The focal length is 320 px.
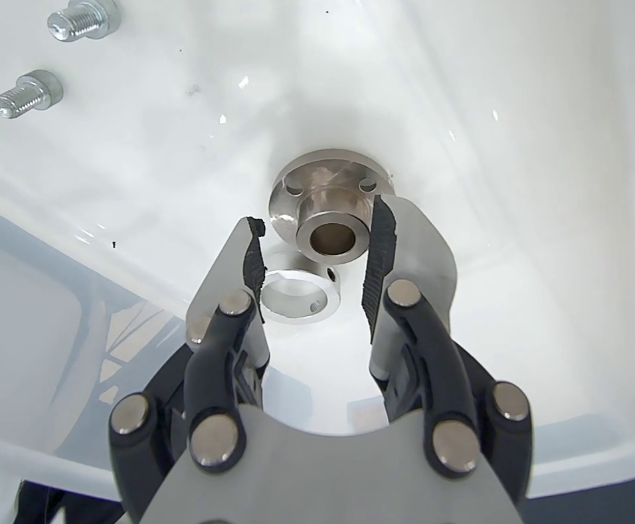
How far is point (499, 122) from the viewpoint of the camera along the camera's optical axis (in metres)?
0.11

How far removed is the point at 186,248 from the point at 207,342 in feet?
0.34

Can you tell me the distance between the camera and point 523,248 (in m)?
0.16

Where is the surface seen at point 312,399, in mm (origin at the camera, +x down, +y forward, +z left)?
(134, 330, 7)

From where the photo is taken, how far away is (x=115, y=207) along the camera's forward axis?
0.15 metres

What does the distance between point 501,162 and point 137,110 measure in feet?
0.48

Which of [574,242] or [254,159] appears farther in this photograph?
[574,242]

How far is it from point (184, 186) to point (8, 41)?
0.08 meters

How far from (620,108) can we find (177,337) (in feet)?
0.92

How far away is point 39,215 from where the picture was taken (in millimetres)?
160

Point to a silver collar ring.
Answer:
[298,297]

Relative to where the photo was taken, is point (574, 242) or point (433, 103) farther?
point (574, 242)

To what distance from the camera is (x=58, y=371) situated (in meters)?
0.28

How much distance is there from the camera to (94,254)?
180mm

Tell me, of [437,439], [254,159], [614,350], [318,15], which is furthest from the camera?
[614,350]

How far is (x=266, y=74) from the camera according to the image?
103 mm

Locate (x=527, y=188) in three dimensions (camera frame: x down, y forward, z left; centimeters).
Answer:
(-3.2, 13.2, -9.3)

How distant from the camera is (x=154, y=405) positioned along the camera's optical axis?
7.4 centimetres

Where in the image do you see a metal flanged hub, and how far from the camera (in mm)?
(328, 206), 118 mm

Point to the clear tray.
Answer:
(561, 219)
